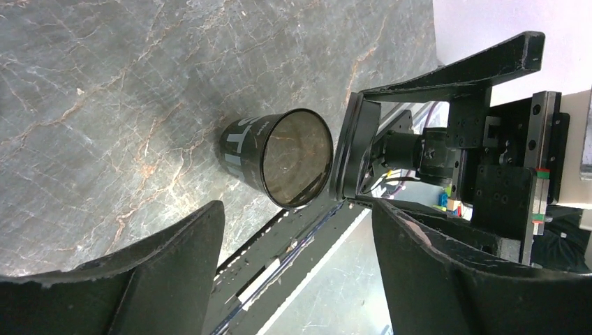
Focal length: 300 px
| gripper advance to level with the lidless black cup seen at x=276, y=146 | 6.3 in. |
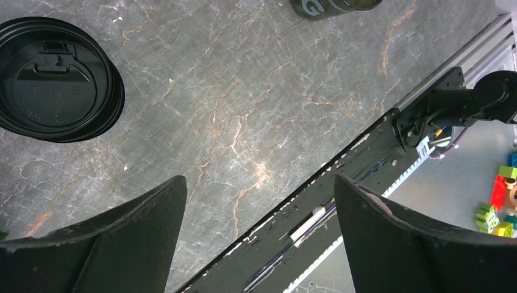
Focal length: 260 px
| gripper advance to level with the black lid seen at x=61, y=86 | 3.7 in. |
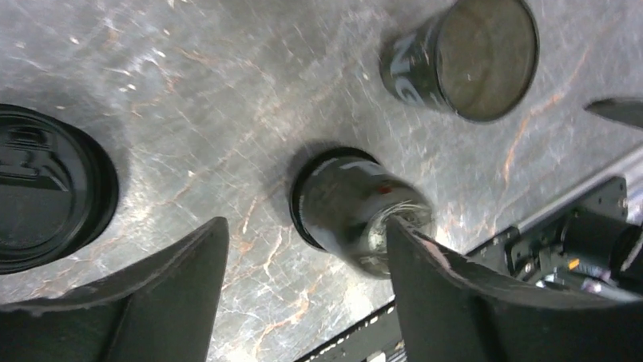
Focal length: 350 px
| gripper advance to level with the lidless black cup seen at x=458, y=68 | 4.6 in. |
